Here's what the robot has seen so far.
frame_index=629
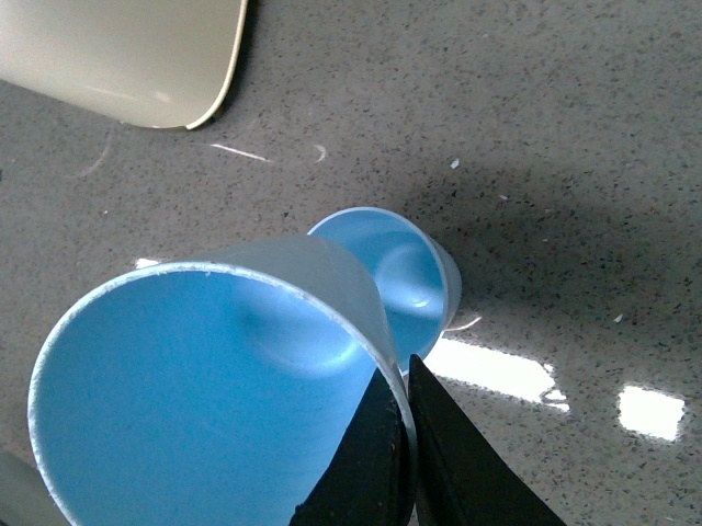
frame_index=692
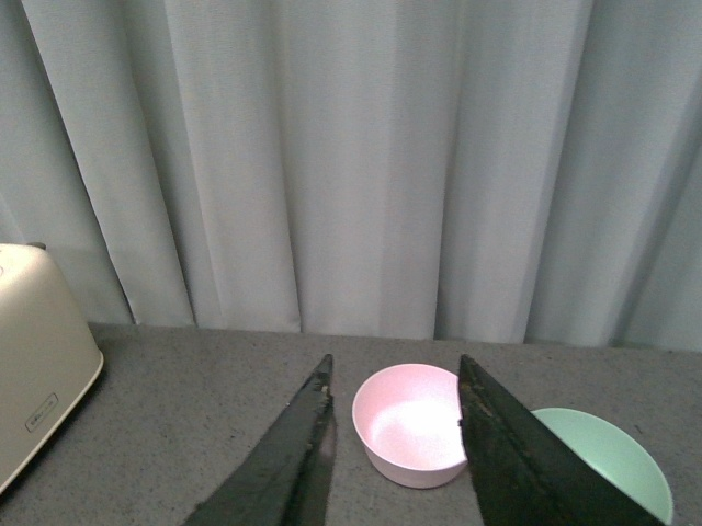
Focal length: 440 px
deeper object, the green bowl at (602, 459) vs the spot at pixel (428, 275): the spot at pixel (428, 275)
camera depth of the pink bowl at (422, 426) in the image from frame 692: 432mm
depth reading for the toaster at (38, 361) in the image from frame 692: 402mm
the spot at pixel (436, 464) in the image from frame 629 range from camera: 70mm
